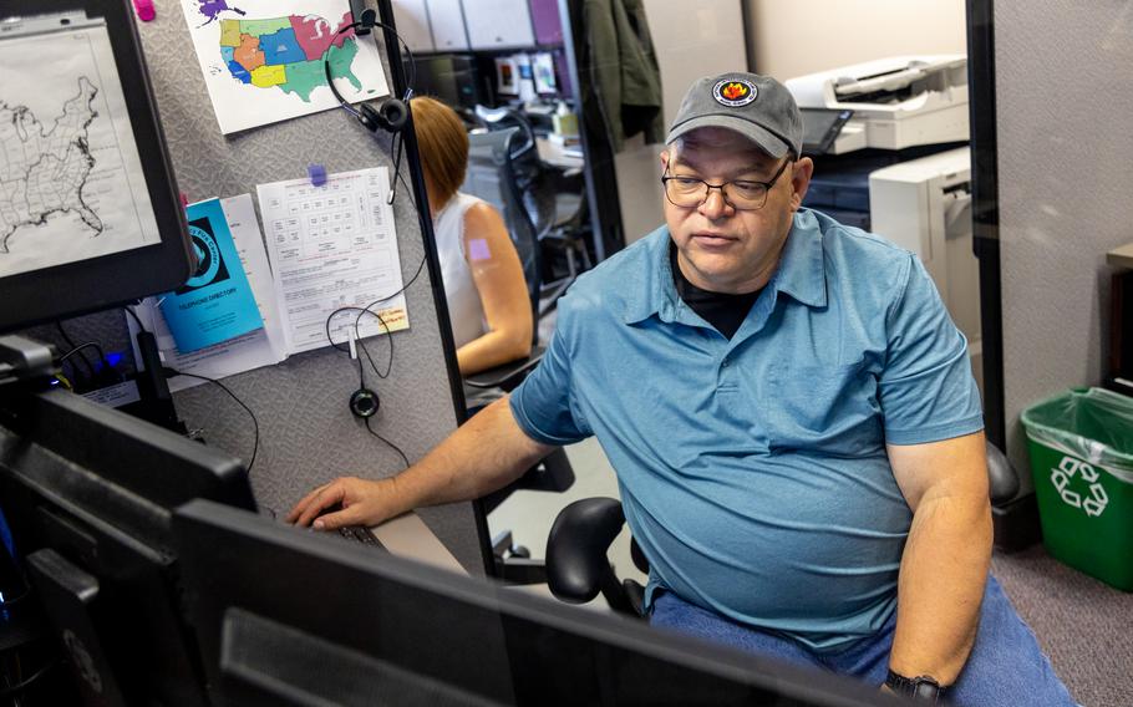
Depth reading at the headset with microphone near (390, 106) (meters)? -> 2.35
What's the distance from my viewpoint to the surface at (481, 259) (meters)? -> 3.29
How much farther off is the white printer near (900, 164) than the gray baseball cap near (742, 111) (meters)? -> 1.60
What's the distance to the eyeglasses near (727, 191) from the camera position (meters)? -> 2.33
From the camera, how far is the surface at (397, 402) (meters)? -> 2.53
